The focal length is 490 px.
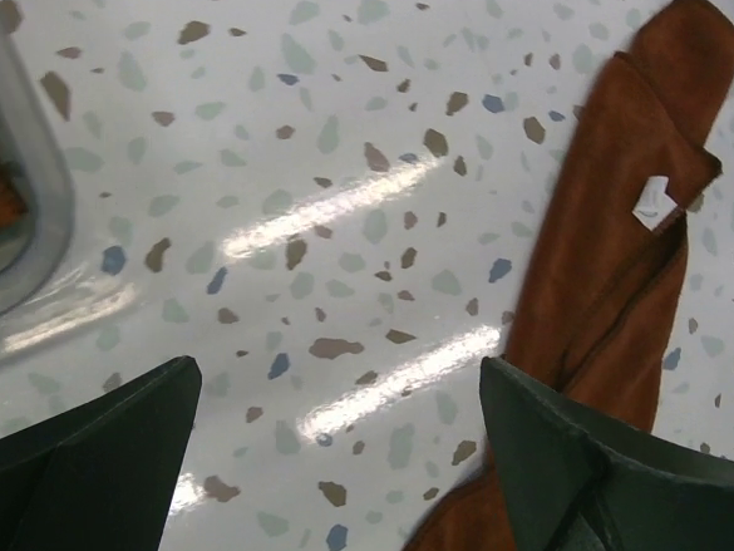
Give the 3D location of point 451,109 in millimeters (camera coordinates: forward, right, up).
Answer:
(310, 53, 104)

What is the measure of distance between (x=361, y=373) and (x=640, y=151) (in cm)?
23.7

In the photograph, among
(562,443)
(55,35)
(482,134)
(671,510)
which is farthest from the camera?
(482,134)

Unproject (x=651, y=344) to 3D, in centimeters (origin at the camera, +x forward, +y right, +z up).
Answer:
(31.4, 18.4, -4.5)

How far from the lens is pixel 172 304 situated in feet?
0.854

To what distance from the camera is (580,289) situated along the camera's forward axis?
31.6cm

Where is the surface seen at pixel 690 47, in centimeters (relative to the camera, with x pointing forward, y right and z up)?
(35.1, 23.1, 16.3)

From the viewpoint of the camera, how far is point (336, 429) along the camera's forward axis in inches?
10.92

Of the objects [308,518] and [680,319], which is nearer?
[308,518]

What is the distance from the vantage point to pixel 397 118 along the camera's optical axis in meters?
0.300

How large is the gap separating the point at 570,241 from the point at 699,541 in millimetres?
283

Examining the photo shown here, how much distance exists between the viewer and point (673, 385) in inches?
13.28

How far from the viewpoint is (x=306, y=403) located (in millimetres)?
274

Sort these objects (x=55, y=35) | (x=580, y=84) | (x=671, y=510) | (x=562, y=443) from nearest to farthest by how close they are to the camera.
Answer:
(x=671, y=510), (x=562, y=443), (x=55, y=35), (x=580, y=84)

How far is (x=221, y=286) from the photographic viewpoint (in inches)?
10.53

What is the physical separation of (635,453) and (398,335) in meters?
0.216

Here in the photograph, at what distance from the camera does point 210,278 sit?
26.6 cm

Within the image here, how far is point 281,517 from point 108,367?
0.406 feet

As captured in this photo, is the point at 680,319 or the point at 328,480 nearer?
the point at 328,480

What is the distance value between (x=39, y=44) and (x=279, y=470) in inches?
10.19

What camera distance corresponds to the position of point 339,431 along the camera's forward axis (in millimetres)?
278

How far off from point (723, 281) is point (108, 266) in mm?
409

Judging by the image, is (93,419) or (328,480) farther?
(328,480)
